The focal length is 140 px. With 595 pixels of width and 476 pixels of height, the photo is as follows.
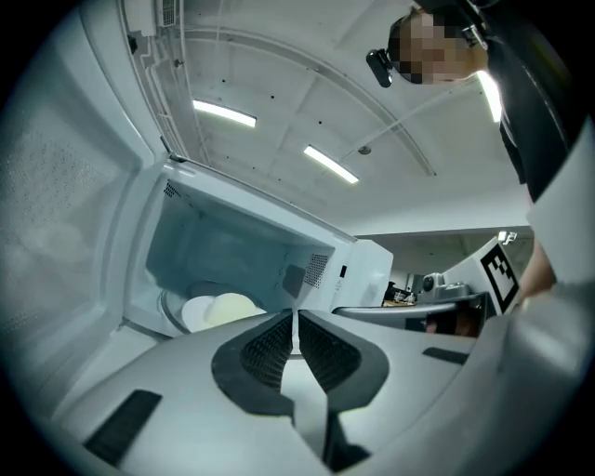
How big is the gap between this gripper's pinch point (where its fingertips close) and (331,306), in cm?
15.4

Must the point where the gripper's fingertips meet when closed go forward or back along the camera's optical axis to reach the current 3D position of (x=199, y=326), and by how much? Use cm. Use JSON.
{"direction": "forward", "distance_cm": 3.0}

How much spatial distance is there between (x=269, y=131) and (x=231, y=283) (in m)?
3.478

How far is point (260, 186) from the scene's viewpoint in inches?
205.10

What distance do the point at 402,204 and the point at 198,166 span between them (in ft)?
10.981

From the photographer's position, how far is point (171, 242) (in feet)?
0.805

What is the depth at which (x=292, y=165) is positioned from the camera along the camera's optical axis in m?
3.630

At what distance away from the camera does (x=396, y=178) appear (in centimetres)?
267.2

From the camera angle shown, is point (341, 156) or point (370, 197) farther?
point (370, 197)

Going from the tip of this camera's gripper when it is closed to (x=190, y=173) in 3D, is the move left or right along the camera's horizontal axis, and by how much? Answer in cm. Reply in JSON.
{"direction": "left", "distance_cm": 15.0}

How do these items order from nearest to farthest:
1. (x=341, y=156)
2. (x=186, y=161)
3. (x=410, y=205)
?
(x=186, y=161)
(x=410, y=205)
(x=341, y=156)

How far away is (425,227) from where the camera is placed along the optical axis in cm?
204.1

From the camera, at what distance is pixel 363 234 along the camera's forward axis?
3.313m

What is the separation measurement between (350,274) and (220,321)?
0.731 feet

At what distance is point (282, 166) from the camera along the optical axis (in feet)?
12.568

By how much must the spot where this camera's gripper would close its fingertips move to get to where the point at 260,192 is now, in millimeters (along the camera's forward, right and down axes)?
(78, -61, -116)

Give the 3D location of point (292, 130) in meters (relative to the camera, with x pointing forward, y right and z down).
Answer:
(2.551, -0.140, -2.265)

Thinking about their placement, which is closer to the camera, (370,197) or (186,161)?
(186,161)

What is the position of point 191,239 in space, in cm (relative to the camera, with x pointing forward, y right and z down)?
(33.3, -30.0, 0.6)

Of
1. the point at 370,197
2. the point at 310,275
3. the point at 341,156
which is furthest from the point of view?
the point at 370,197

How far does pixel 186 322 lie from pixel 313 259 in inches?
9.60

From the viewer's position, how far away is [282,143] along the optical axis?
297.0 centimetres

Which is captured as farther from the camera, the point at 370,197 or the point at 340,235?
the point at 370,197

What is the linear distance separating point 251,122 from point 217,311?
2.791 m

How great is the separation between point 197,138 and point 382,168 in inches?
187.25

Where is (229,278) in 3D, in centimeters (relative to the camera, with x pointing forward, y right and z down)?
(38.6, -20.9, 12.4)

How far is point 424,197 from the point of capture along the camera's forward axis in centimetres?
209.9
